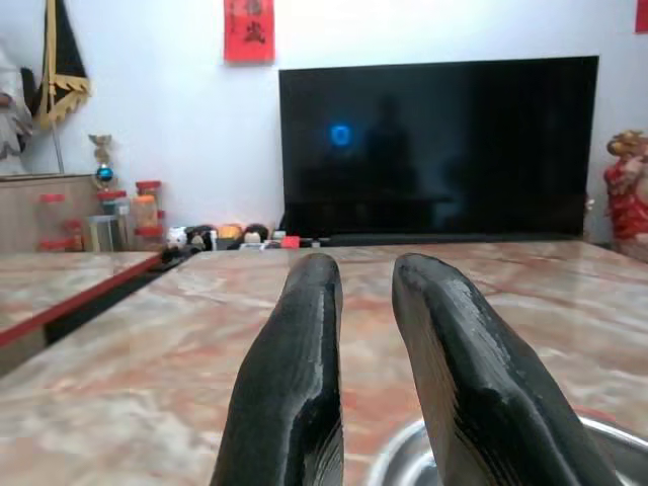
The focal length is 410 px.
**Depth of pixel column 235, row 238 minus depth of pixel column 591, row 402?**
121.9 cm

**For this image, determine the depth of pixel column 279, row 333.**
6.7 cm

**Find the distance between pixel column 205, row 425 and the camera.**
31.4 cm

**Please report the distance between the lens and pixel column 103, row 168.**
160.7 cm

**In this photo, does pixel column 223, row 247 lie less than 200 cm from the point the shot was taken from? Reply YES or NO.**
YES

